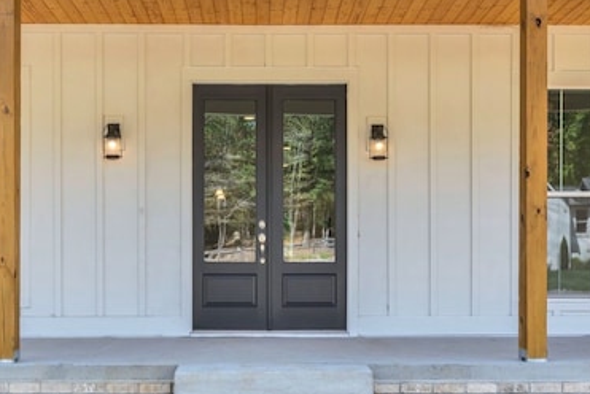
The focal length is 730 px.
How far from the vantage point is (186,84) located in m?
6.46

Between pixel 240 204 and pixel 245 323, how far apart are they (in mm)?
1067

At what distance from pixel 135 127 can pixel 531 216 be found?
3425 millimetres

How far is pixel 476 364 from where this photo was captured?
475 centimetres

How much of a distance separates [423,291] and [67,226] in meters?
3.20

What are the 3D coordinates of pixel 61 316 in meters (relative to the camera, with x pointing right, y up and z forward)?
(-2.05, -1.05, 6.21)

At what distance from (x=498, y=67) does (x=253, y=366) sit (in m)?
3.64

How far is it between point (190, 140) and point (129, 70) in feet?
2.66

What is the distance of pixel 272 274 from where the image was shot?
21.2ft

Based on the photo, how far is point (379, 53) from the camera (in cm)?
657

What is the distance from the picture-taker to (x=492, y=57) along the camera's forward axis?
6.64 m

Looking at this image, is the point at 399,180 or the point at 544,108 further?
the point at 399,180

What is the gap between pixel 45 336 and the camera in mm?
6139

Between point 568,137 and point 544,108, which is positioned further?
point 568,137

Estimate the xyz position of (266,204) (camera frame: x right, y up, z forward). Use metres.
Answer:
(-0.26, -0.07, 6.50)

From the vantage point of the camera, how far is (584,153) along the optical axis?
21.9 ft

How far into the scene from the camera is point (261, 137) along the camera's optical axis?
652 cm

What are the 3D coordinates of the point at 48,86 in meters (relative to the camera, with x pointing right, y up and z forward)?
(-2.17, 0.97, 6.39)

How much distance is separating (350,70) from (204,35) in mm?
1328

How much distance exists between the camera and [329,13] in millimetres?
6202
